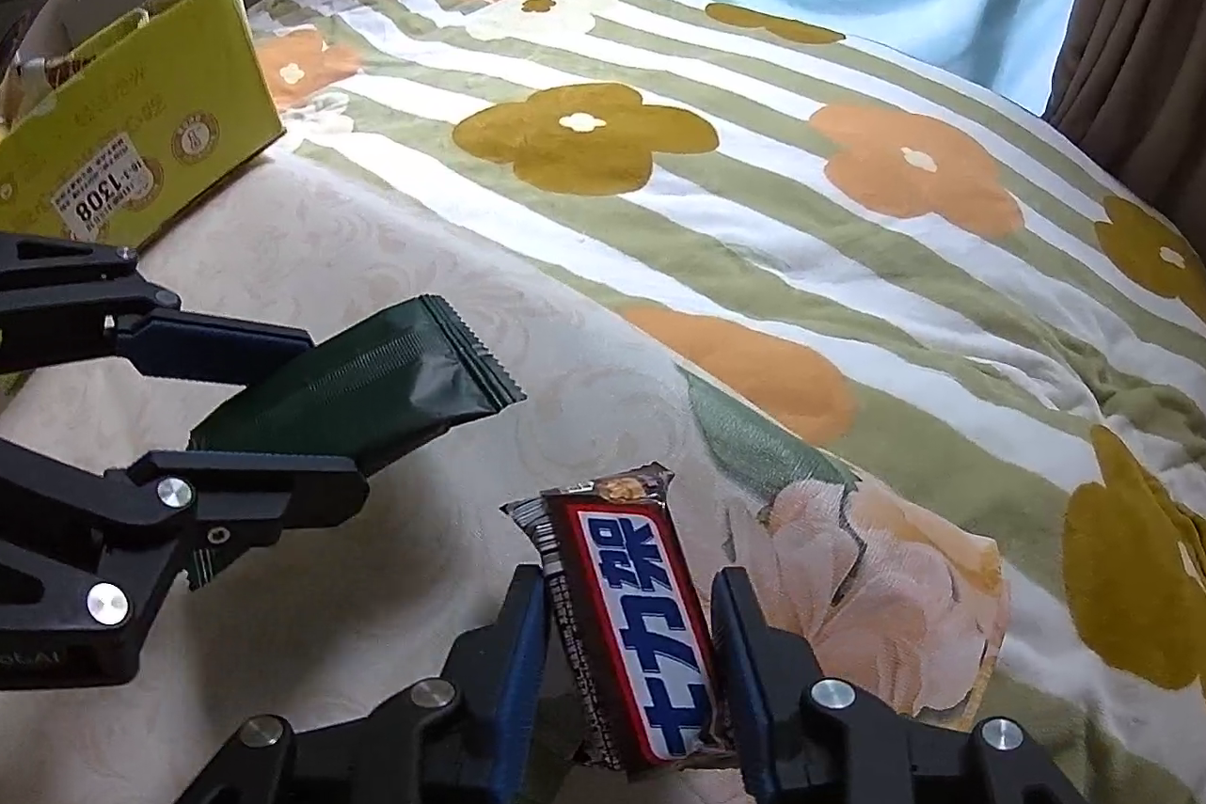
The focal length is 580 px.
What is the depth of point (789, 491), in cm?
15.6
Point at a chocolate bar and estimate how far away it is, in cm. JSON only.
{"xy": [623, 601], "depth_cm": 10.9}
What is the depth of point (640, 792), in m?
0.117
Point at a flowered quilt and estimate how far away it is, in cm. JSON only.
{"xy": [952, 368], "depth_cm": 37.9}
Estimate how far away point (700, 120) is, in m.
0.598
